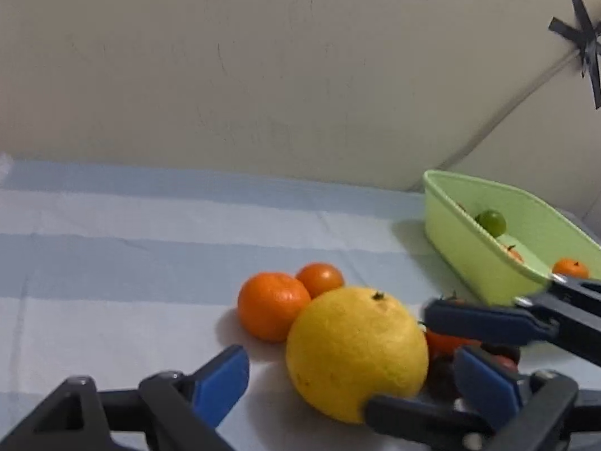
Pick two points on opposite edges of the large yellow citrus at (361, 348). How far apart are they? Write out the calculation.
Physical span ≈ 6.1 cm
Edge pixels: (292, 383), (416, 321)
Apparent span = √((416 − 292)² + (383 − 321)²) = 139 px
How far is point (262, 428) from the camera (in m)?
0.172
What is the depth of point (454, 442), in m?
0.132
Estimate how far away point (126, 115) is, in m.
0.300
